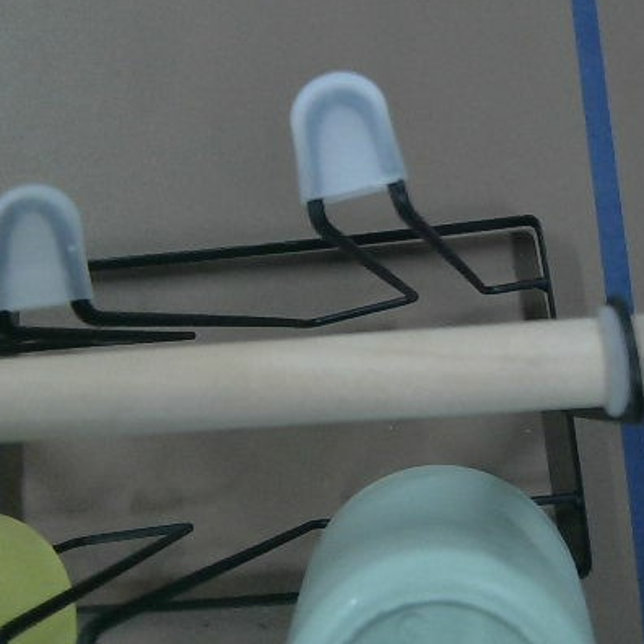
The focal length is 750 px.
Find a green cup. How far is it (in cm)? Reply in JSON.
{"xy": [439, 568], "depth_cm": 13.8}
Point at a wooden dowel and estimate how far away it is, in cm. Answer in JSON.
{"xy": [314, 382], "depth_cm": 11.5}
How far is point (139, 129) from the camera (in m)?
0.327
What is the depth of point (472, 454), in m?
0.285
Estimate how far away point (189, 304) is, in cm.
30.8
